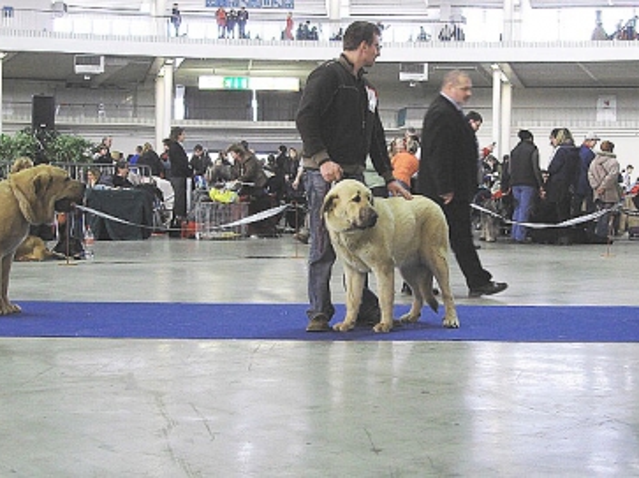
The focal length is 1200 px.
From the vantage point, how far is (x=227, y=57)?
128ft

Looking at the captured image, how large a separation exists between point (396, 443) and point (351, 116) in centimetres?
314

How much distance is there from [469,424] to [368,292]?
114 inches

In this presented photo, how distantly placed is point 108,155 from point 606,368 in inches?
718

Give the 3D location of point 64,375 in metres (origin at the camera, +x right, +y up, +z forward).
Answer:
(-1.07, -0.57, 5.08)

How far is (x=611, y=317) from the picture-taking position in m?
7.40

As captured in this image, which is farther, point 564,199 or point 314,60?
point 314,60

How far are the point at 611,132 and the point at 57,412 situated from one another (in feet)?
146

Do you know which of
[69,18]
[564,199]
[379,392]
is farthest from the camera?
[69,18]

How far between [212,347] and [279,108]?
139 ft

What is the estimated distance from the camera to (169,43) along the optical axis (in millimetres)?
38353

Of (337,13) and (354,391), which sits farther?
(337,13)

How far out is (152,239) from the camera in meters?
18.2

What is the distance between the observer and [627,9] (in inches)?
1756

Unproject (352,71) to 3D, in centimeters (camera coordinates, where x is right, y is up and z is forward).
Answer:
(19, 93, 666)

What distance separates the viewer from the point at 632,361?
5508 millimetres

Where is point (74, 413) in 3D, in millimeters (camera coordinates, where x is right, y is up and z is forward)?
(-855, -612, 4223)

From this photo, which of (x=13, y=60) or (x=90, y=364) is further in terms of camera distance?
(x=13, y=60)

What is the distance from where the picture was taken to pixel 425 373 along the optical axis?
16.8ft

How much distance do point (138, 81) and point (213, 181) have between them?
2850cm

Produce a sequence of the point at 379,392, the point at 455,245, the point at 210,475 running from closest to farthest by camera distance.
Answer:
1. the point at 210,475
2. the point at 379,392
3. the point at 455,245

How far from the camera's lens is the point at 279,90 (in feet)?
156

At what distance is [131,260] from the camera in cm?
1303
